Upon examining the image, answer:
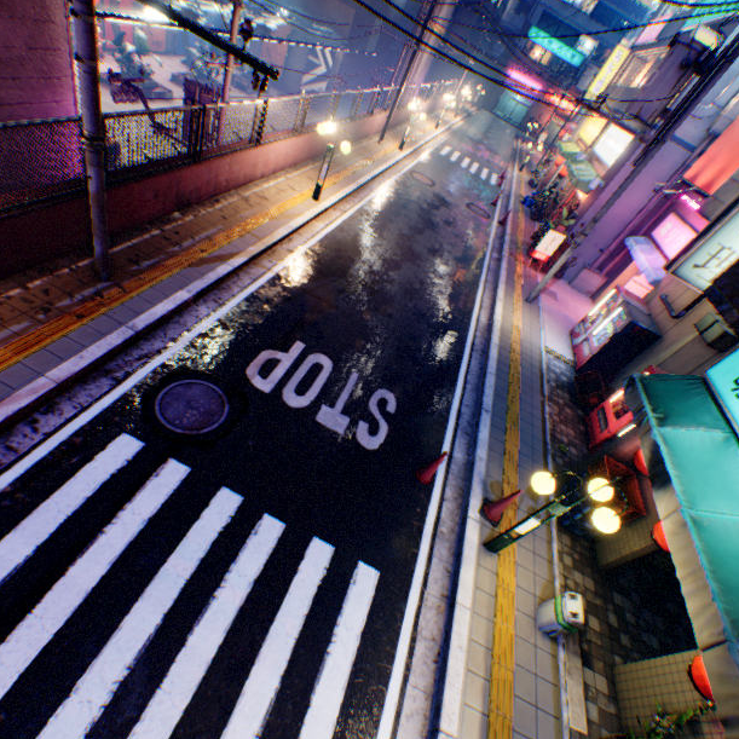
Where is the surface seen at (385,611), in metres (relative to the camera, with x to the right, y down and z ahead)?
(0.21, 3.21, 5.19)

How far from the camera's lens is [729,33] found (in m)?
11.2

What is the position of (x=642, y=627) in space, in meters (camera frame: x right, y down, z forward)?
(4.50, 4.23, 6.37)

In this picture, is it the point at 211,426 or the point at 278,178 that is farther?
the point at 278,178

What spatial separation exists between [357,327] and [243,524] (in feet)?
16.8

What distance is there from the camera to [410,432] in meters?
7.51

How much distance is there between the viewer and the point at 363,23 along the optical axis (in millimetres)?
37855

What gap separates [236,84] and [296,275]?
3672 cm

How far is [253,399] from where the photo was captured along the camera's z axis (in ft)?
21.7

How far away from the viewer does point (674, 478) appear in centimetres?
457

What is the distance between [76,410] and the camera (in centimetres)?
537

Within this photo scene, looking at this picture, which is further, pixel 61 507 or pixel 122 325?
pixel 122 325

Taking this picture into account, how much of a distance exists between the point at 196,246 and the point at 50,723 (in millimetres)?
7662

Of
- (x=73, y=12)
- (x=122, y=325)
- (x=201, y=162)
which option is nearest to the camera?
(x=73, y=12)

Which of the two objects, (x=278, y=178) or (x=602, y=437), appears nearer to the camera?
(x=602, y=437)

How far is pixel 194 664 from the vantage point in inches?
163

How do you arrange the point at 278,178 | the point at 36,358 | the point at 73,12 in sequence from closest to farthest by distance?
the point at 73,12, the point at 36,358, the point at 278,178

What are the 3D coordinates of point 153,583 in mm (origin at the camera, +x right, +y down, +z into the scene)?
(-2445, 2416, 4447)

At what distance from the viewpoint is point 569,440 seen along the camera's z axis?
901cm

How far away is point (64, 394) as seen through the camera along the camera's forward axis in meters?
5.44

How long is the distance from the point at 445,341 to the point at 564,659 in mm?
6748

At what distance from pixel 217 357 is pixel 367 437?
3.03m

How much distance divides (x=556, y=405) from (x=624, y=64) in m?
24.7
